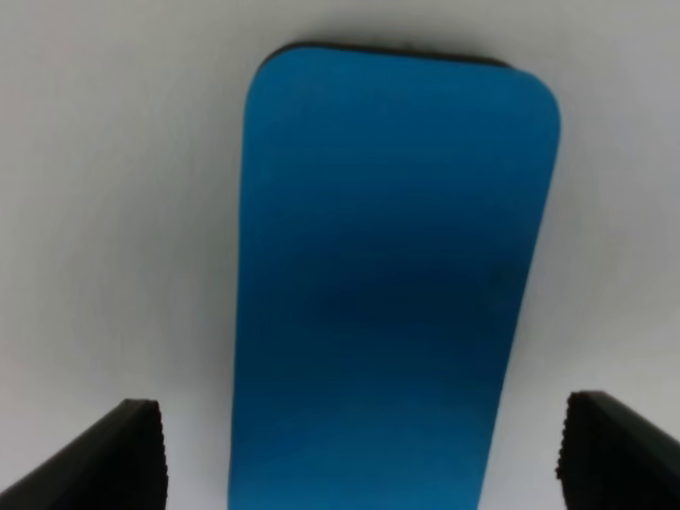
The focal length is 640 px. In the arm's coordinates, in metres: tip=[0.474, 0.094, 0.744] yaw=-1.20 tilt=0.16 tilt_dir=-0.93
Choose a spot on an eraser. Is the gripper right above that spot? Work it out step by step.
Eraser: at (388, 276)
Spot straight below the gripper: (356, 394)
Error right in the image: about 0.006 m
Error up in the image: about 0.026 m
Image right, in the arm's axes = (cos(yaw), sin(yaw)) = (cos(-1.20), sin(-1.20)) = (0.362, -0.932)
Image up, in the arm's axes = (-sin(yaw), cos(yaw)) = (0.932, 0.362)
Move = error right * image right + error up * image up = 0.006 * (0.362, -0.932) + 0.026 * (0.932, 0.362) = (0.026, 0.004) m
Goal = tip + move = (0.474, 0.094) + (0.026, 0.004) = (0.500, 0.098) m
Distance to move = sqrt(0.026^2 + 0.004^2) = 0.026 m
Lined up (within 0.02 m)? 0.026 >= 0.02, so no
